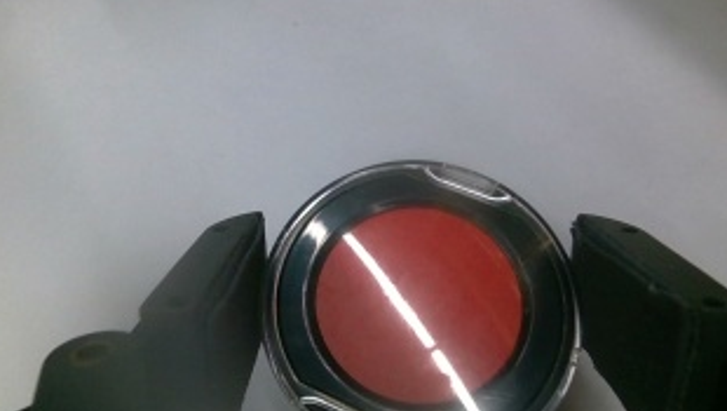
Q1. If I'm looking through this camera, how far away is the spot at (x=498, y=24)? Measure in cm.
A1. 16.6 cm

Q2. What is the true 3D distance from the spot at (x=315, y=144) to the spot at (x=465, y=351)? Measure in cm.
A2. 8.6 cm

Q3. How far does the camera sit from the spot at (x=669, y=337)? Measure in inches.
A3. 2.6 in

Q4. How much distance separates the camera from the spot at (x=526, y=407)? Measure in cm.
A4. 7.2 cm

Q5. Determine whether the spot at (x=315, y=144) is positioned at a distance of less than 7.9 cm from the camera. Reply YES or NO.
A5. NO

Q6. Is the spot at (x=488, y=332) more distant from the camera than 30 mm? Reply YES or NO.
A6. YES

